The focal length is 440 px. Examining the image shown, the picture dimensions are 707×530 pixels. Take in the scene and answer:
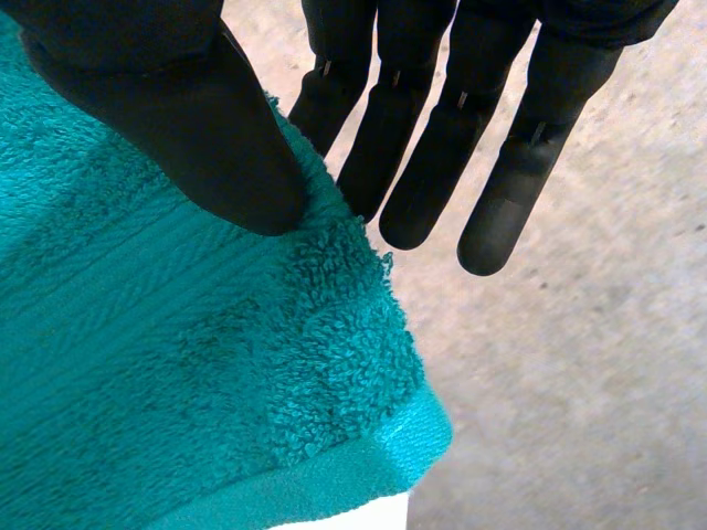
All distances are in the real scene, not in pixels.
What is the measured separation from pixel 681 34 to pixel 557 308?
32.3cm

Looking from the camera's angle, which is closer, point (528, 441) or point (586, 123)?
point (586, 123)

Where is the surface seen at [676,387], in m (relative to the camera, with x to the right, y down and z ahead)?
(0.419, 0.161, 0.553)

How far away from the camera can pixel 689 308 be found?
0.523 meters

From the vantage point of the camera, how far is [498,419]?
616 mm

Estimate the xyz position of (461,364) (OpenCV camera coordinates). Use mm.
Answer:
(154, 144, 603)

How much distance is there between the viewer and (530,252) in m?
0.540

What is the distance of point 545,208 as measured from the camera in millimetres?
521

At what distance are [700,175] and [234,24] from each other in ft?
1.862

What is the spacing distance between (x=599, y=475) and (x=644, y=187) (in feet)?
1.334

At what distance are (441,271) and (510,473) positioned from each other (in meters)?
0.330

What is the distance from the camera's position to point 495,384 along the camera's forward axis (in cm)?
60.2

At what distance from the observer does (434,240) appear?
1.834ft

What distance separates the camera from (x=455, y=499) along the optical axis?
2.204 ft

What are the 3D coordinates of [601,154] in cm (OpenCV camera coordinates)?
(28.7, -12.2, 49.2)

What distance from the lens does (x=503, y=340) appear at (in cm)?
58.0

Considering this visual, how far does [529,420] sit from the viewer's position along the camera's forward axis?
1.992ft

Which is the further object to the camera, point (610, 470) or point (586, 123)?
point (610, 470)

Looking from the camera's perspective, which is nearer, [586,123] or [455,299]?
[586,123]

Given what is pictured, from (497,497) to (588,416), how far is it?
190 millimetres

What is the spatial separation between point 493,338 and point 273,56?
0.458 meters
